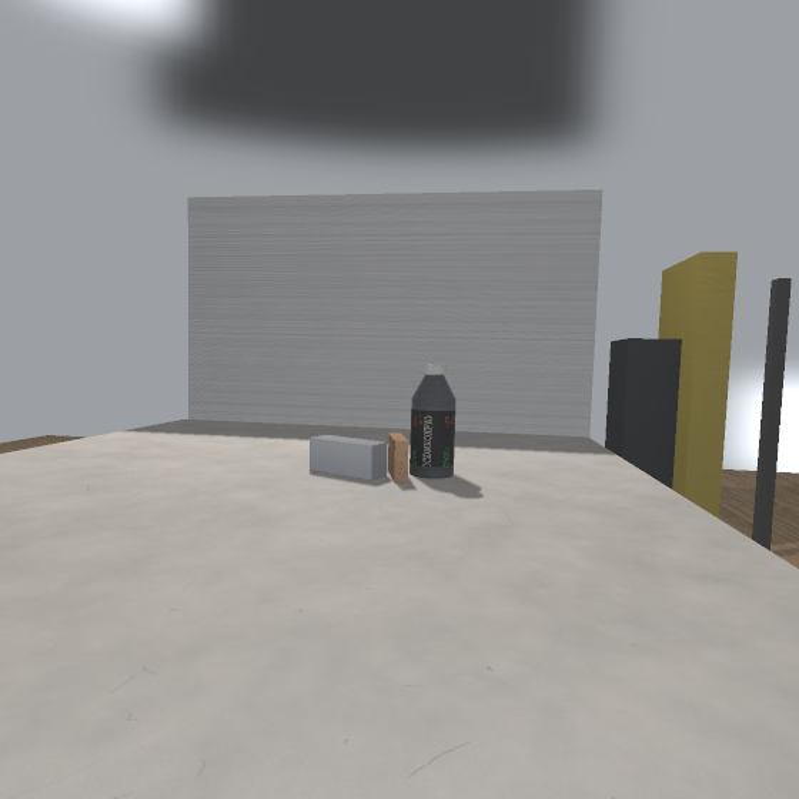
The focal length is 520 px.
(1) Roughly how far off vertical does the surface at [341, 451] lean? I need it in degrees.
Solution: ~0 degrees
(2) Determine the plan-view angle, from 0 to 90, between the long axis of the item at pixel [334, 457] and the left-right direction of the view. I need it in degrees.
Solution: ~32 degrees
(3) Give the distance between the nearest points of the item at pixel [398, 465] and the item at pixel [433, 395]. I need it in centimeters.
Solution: ~1.0 cm
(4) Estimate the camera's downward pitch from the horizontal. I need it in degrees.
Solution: ~4 degrees
